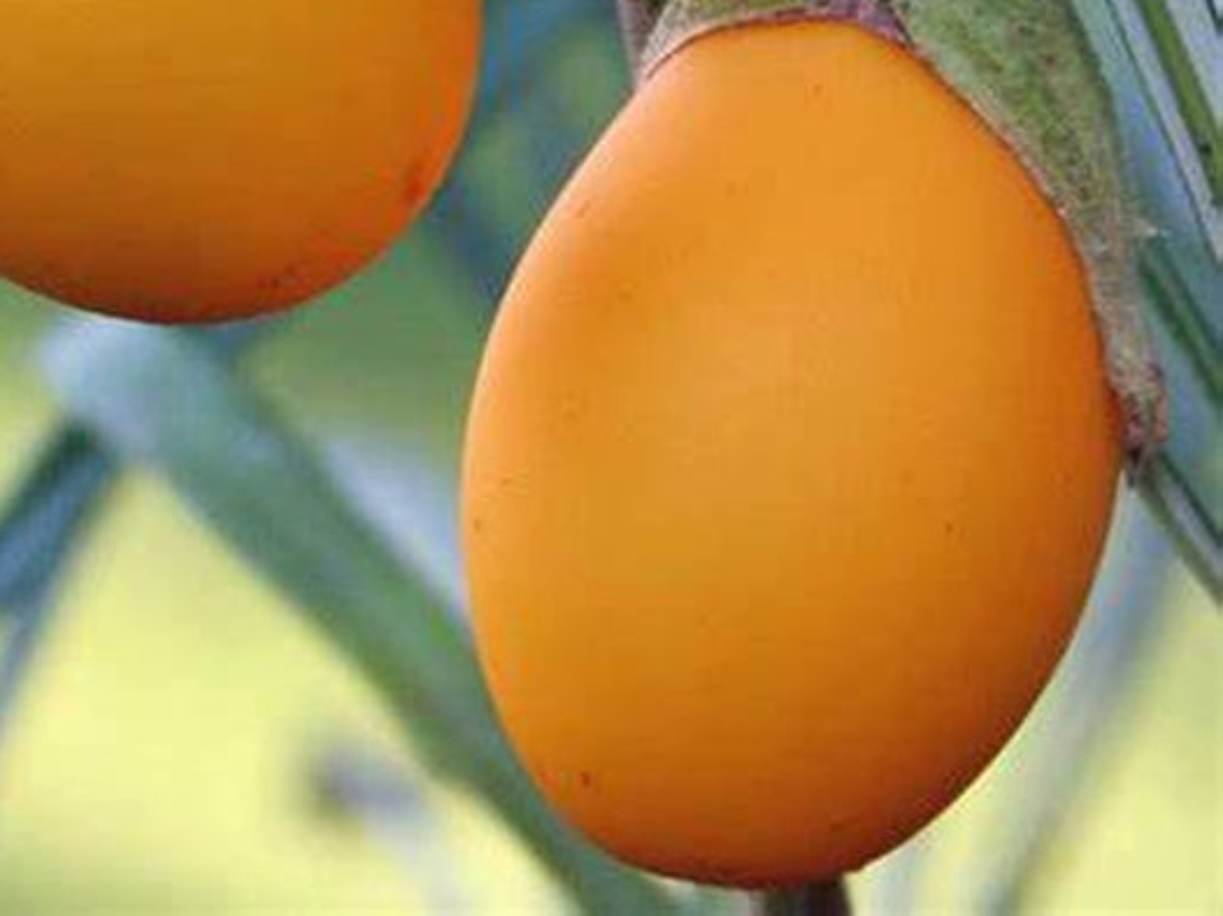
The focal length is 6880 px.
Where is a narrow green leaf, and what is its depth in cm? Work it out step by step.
Position in the image: (319, 566)
Edge pixels: (87, 319), (645, 910)
Apparent size = √((645 - 87)² + (910 - 319)²) = 813 px
True size ≈ 2.5 cm
Distance = focal length · true size / apparent size = 6880 · 2.5 / 813 = 21.2 cm
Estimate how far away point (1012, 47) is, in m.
0.165
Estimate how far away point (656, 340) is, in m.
0.162
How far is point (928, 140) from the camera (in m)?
0.164
